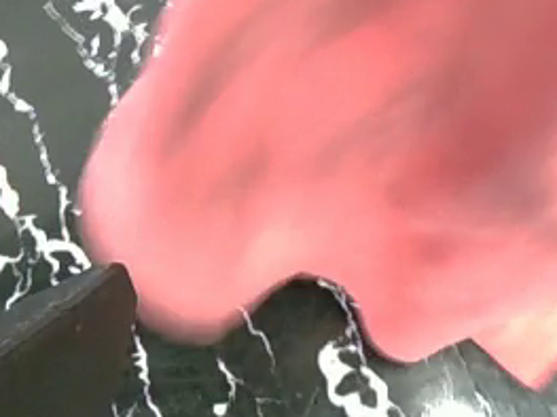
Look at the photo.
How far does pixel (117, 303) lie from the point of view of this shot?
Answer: 15.0 cm
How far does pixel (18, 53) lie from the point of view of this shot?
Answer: 45.6 cm
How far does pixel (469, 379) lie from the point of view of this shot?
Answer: 38.3 cm
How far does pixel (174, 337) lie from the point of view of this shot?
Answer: 40.3 cm
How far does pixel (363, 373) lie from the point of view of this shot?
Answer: 38.9 cm
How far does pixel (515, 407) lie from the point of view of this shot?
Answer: 37.7 cm
